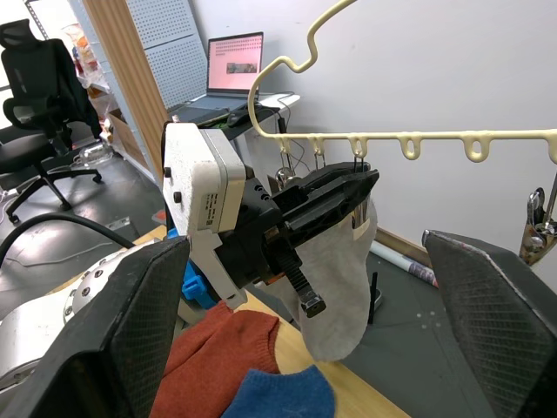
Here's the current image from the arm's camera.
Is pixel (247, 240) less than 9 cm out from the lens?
No.
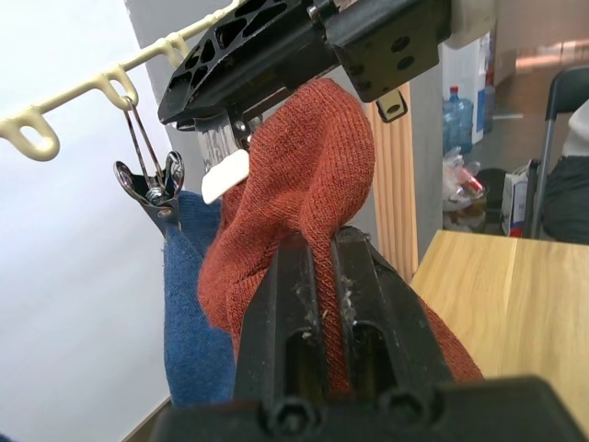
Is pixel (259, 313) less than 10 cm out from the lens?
Yes.
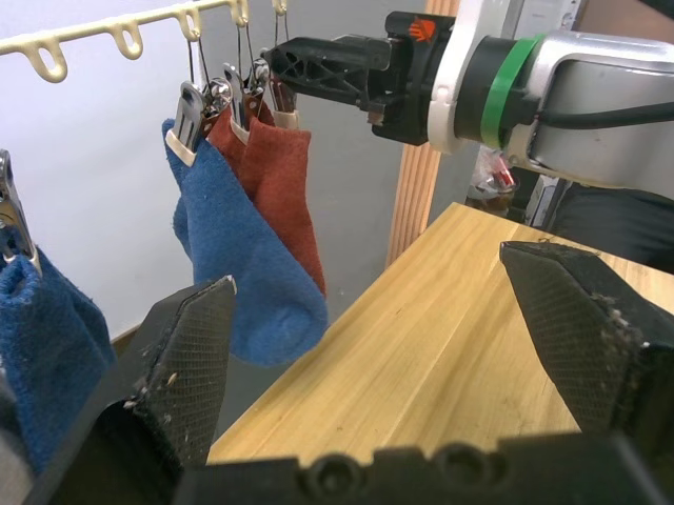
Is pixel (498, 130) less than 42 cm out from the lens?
Yes.
